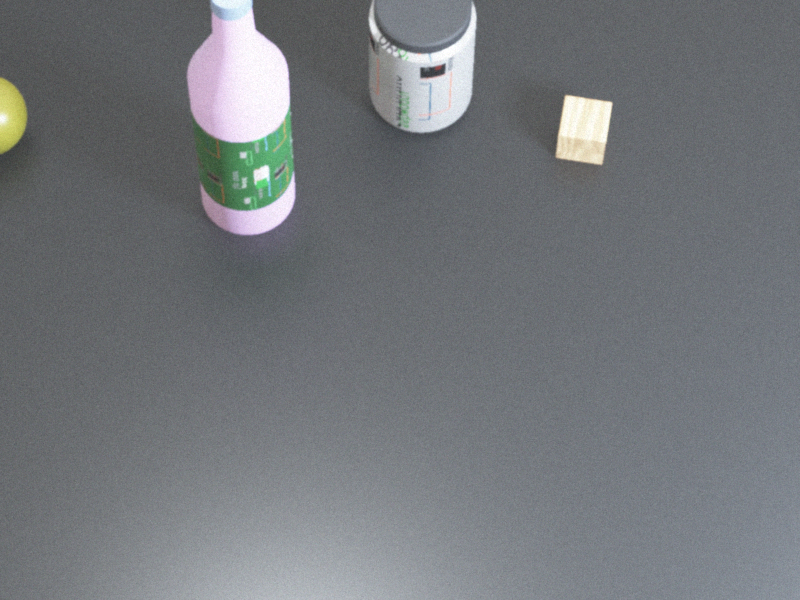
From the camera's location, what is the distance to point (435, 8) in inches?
83.06

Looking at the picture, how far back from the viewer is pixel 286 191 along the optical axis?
2.145 m

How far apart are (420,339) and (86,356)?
265 millimetres

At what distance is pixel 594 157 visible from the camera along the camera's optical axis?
7.196 feet

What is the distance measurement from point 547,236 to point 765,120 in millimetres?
214

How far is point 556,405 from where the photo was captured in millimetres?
2105

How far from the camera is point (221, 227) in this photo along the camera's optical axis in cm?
217.3

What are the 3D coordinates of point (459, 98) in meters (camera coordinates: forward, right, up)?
(2.186, 0.049, 0.165)

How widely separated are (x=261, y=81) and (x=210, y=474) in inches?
12.32

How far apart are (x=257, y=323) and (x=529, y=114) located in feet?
0.966

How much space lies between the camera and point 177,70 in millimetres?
2240

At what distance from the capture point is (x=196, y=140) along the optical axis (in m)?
2.080

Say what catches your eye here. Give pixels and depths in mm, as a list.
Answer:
- block (583,129): 2173 mm

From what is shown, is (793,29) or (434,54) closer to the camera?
(434,54)

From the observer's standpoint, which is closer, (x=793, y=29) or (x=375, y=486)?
(x=375, y=486)

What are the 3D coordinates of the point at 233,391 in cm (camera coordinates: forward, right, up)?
(210.8, -13.1, -7.2)

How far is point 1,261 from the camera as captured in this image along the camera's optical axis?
2158 mm
